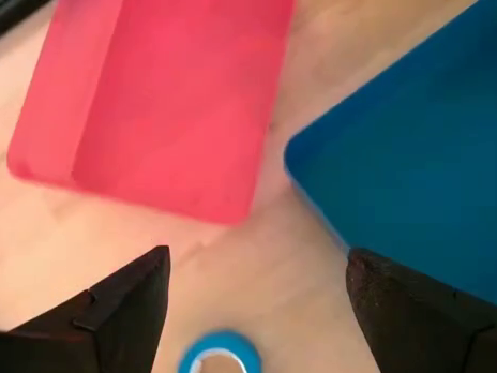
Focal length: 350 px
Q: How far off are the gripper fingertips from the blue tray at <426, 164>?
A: 0.23 metres.
